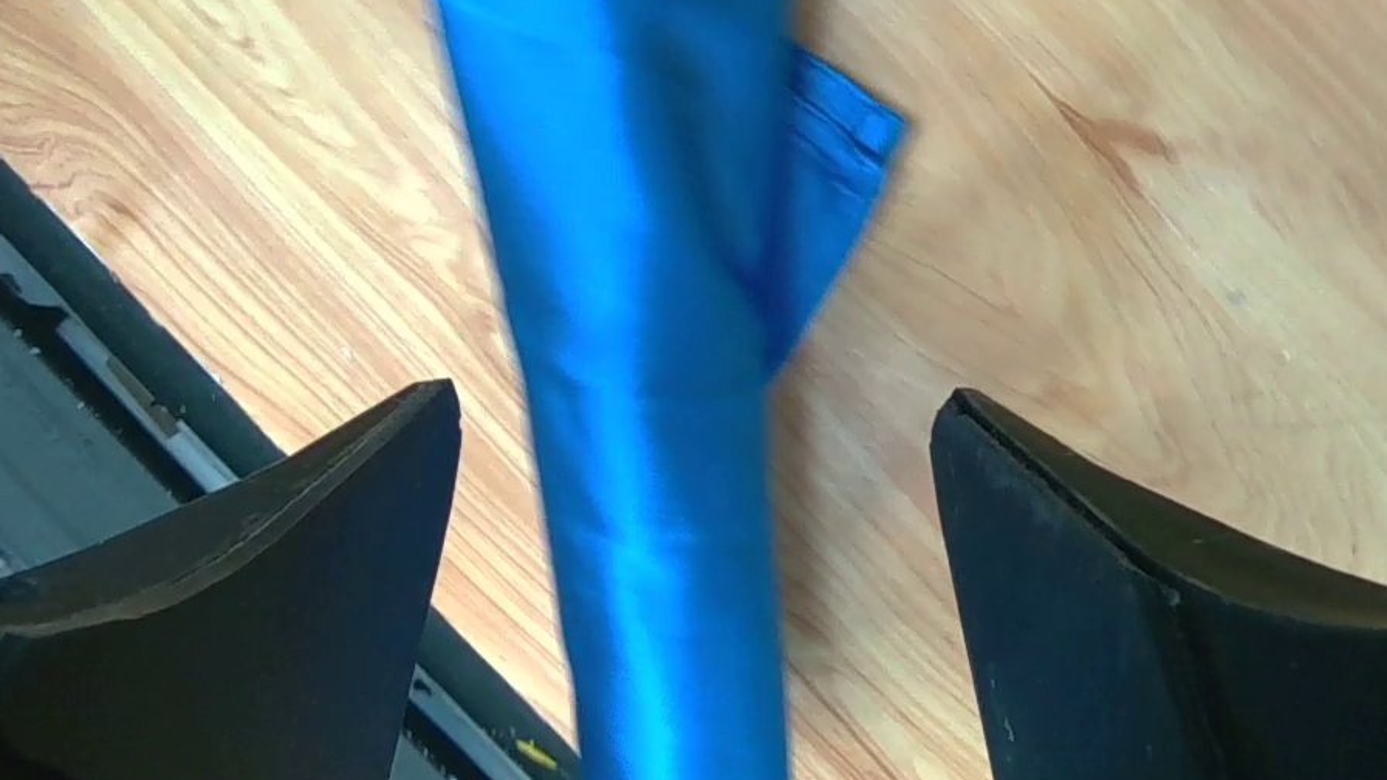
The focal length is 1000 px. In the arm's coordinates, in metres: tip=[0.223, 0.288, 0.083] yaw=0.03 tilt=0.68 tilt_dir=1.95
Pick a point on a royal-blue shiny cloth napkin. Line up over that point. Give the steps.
Royal-blue shiny cloth napkin: pixel (681, 150)
Where the gripper would land: (770, 309)
Error right in the picture ≈ -0.013 m
Error up in the picture ≈ 0.033 m
Picture right, in the arm's axes = (cos(yaw), sin(yaw)) = (cos(0.03), sin(0.03)) = (1.000, 0.030)
Picture up, in the arm's axes = (-sin(yaw), cos(yaw)) = (-0.030, 1.000)
Move = error right × picture right + error up × picture up = -0.013 × (1.000, 0.030) + 0.033 × (-0.030, 1.000) = (-0.014, 0.033) m
Target = tip + move = (0.223, 0.288) + (-0.014, 0.033) = (0.209, 0.321) m
Distance to move = √((-0.014)² + 0.033²) = 0.036 m
Lined up to begin with (within 0.02 m)? 0.036 ≥ 0.02, so no
